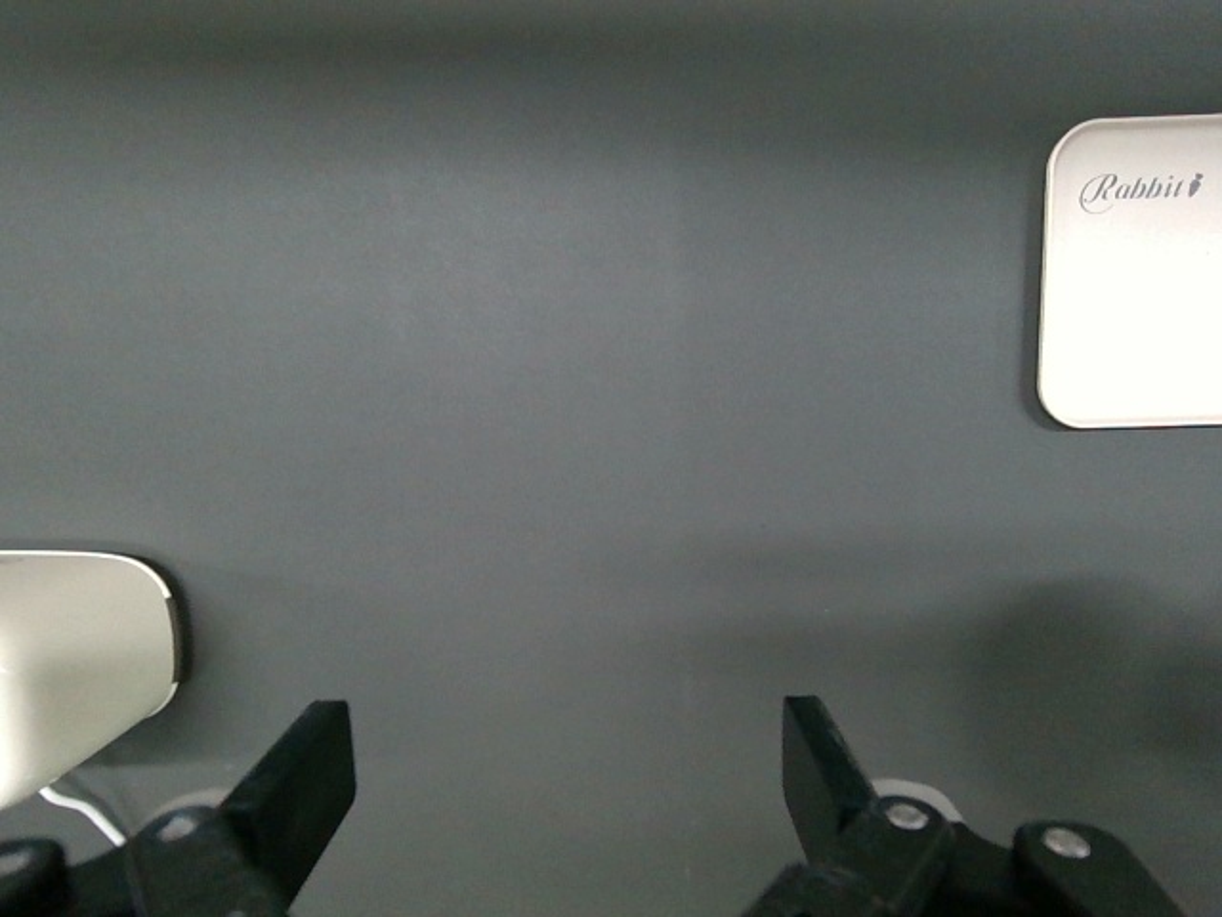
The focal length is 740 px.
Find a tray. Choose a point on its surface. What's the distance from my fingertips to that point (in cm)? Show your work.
Where the fingertips would meet: pixel (570, 746), depth ≈ 16.4 cm
Tray: pixel (1142, 268), depth ≈ 54.3 cm
Forward = object depth − fingertip depth = 54.3 − 16.4 = 37.9 cm
Right of the fingertips ≈ 40.0 cm
Down from the fingertips ≈ -20.9 cm
Straight-line distance = √(forward² + right² + down²) = √(37.9² + 40.0² + (-20.9)²) = 58.9 cm
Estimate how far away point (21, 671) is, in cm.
43.4
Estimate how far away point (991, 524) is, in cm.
57.1
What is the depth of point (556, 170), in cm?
54.3
